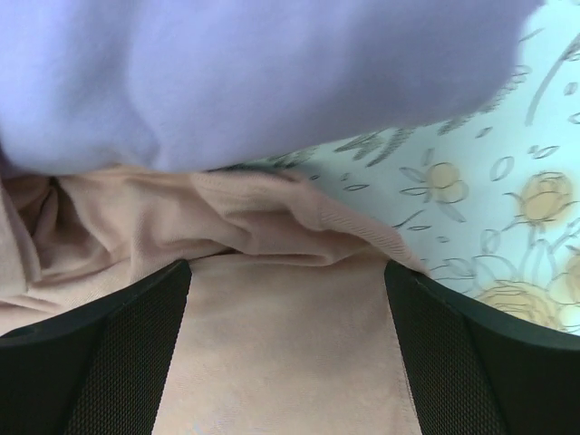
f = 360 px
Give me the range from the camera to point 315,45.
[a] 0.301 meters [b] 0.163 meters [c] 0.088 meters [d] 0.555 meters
c
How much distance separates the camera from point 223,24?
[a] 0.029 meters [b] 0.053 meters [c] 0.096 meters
c
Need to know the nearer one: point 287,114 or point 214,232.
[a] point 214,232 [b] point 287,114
b
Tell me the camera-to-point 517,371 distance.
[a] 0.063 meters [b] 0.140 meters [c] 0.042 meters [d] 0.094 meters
a
